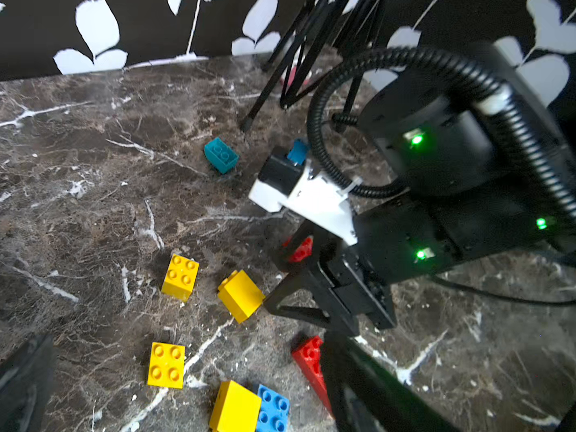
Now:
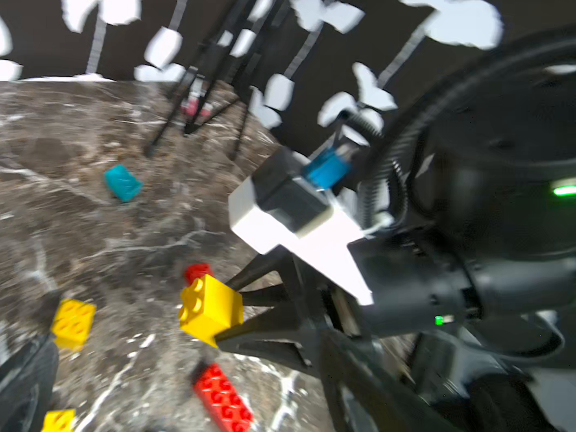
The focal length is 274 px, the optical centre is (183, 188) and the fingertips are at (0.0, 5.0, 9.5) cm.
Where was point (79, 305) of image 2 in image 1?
[186, 260]
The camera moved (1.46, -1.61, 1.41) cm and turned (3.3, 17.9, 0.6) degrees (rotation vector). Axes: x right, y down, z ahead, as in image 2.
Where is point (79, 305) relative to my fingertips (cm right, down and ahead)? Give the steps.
Match in image 1: (186, 260)
Lens distortion: small, but non-square pixels can throw off triangulation
Depth by eye ≈ 27.4 cm
Right of the camera ≈ -10.3 cm
Down from the camera ≈ 11.0 cm
From the fingertips = (right, down, depth) − fingertips = (-10.3, 11.0, 27.4) − (0.0, 5.0, 9.5) = (-10.3, 6.0, 17.9) cm
Between the fingers? no
